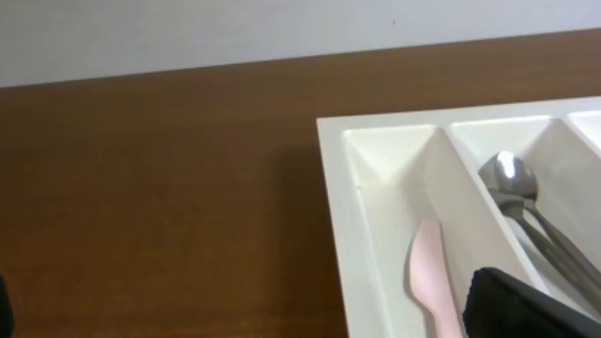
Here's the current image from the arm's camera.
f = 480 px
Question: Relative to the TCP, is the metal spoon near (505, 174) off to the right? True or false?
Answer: true

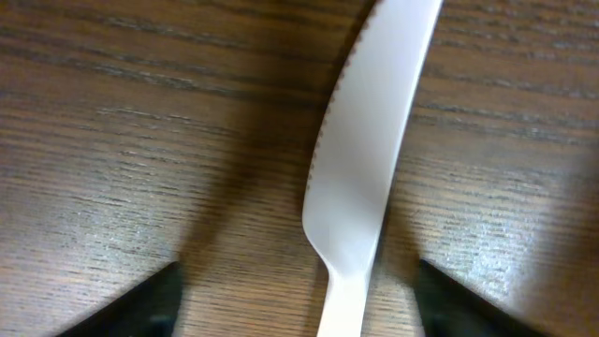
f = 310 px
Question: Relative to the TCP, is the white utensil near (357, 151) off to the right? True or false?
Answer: true

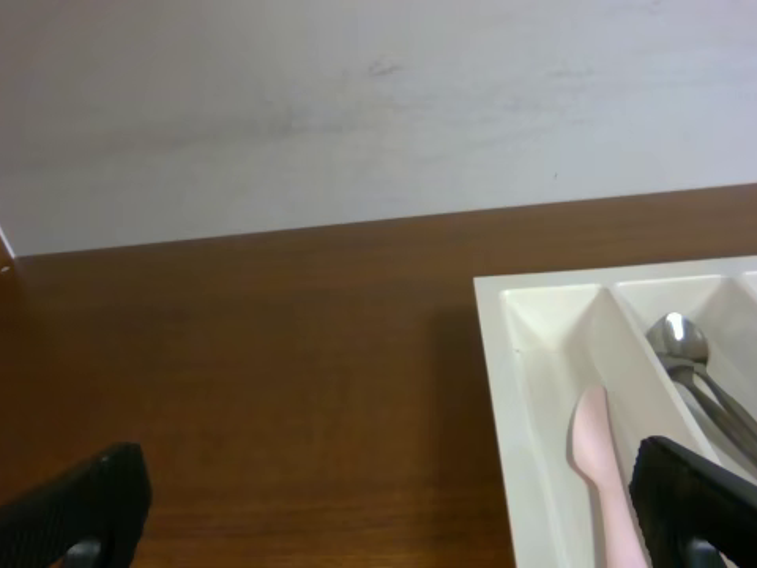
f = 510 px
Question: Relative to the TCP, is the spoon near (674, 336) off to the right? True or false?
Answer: true

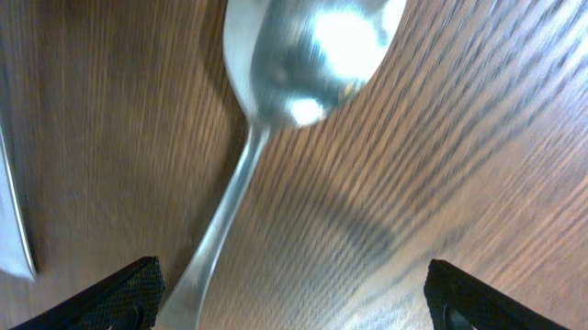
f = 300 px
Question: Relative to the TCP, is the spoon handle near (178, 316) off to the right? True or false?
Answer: false

